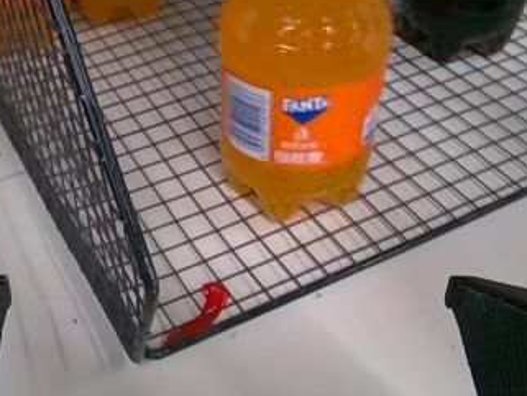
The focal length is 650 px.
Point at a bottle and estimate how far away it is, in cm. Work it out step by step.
Pixel: (301, 94)
Opposite edges: (220, 34), (390, 33)
Size in pixels = √((390 − 220)² + (34 − 33)²) = 170 px
True size ≈ 5.8 cm
Depth = focal length × true size ÷ size in pixels = 650 × 5.8 ÷ 170 = 22.2 cm
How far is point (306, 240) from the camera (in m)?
0.27
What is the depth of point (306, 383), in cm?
22.6
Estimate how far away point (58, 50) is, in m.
0.16
